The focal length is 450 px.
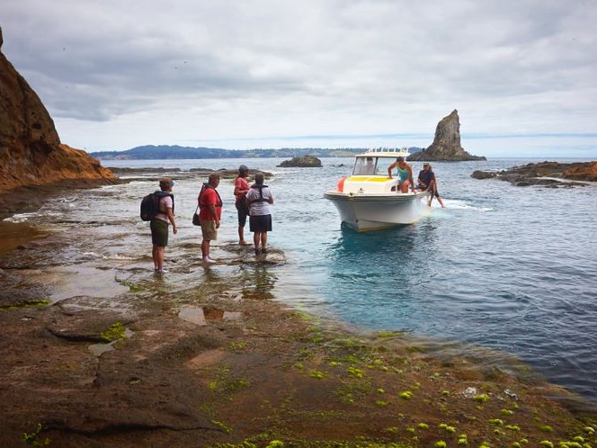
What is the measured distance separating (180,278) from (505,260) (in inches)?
378

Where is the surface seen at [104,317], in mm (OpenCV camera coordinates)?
(-3133, 1508, 7413)

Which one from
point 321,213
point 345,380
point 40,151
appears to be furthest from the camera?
point 40,151

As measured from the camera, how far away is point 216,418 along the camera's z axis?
4440 millimetres

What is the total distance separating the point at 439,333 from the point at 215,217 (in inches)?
246

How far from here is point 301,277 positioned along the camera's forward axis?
450 inches

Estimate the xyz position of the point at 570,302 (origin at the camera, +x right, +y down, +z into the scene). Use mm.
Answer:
(5838, 1689, 9476)

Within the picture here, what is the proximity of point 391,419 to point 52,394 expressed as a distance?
3.43 metres

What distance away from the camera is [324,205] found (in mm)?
30536

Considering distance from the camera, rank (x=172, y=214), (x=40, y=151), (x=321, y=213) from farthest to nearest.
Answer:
(x=40, y=151), (x=321, y=213), (x=172, y=214)

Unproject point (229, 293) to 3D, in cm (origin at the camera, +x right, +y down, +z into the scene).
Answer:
(-142, 145, 941)

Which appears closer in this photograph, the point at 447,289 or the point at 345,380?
the point at 345,380

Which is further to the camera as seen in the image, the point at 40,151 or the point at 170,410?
the point at 40,151

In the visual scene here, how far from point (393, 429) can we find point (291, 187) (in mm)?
45471

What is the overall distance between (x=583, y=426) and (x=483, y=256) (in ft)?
31.9

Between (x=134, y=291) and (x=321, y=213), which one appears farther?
(x=321, y=213)

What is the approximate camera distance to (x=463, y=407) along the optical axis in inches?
198

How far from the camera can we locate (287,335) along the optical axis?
282 inches

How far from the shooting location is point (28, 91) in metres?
33.0

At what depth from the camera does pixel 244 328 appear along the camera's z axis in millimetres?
7304

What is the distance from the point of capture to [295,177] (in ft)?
234

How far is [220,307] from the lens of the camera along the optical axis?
8.46m

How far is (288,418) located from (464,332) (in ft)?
14.4
